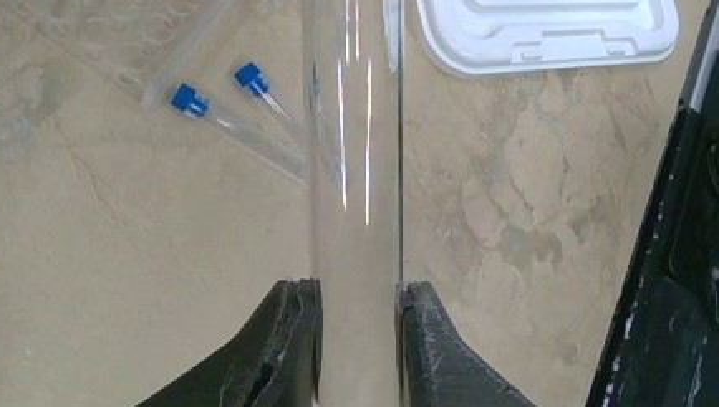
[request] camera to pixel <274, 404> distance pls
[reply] Somewhere near 8.4 centimeters.
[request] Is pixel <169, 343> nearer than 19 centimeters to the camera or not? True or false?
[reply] False
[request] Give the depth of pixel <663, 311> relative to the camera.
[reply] It's 46.1 centimeters away.
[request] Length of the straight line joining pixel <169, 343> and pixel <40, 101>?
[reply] That's roughly 13.1 centimeters.
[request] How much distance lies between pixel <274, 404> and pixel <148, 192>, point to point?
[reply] Estimated: 29.2 centimeters.
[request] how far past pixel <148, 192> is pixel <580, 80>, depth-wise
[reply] Approximately 12.1 centimeters.
